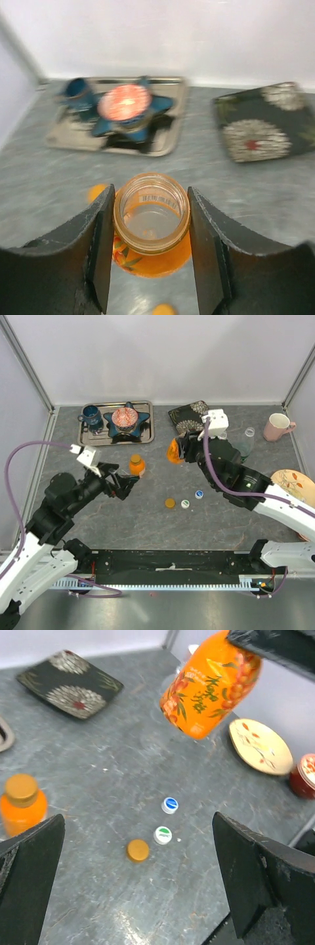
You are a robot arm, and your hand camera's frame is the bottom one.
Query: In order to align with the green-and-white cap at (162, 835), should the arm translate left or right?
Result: right
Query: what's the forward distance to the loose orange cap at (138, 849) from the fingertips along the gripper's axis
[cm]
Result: 12.0 cm
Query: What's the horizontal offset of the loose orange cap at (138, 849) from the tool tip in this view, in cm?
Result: 0.4 cm to the left
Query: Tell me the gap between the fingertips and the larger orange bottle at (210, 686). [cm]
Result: 14.5 cm
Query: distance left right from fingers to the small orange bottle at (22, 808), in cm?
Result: 15.6 cm to the left
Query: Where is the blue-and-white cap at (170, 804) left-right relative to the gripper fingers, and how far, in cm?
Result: 5.9 cm to the right
